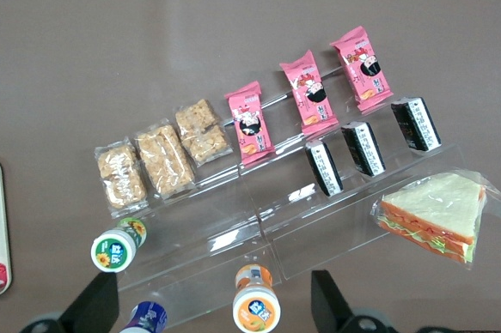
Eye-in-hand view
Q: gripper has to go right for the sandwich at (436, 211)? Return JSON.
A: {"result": true}
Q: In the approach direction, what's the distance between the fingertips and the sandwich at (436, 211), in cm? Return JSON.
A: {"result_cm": 21.9}
